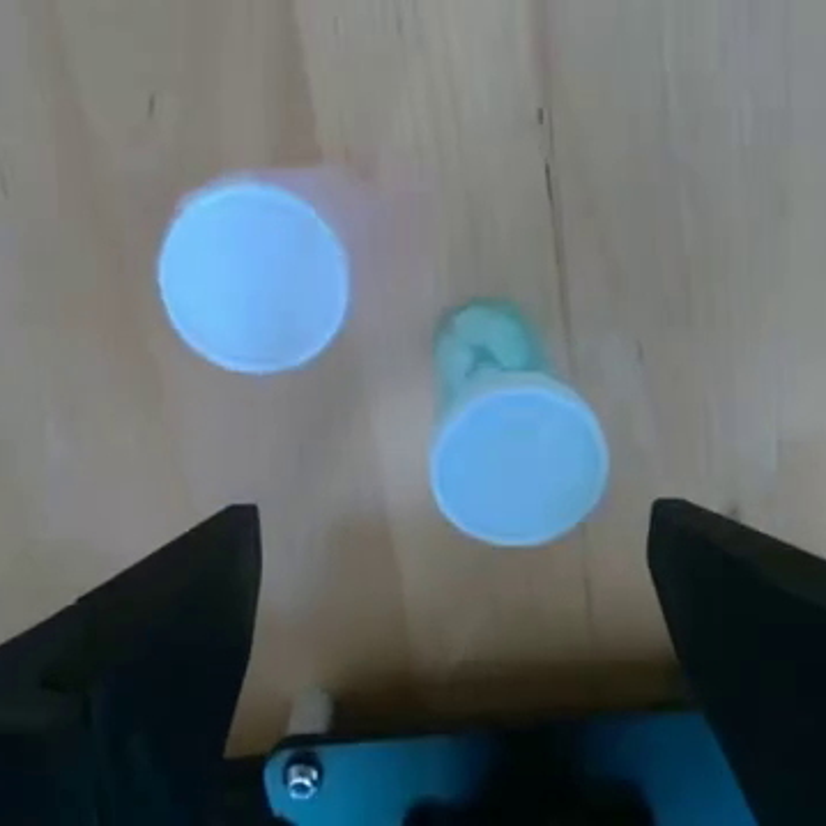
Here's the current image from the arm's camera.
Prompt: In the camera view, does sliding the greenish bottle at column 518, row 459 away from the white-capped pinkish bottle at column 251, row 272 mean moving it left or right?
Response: right

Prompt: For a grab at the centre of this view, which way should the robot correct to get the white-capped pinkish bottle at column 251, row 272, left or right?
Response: left

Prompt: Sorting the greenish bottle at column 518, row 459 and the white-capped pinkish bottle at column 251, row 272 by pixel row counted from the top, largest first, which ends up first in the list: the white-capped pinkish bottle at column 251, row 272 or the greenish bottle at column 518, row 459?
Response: the greenish bottle

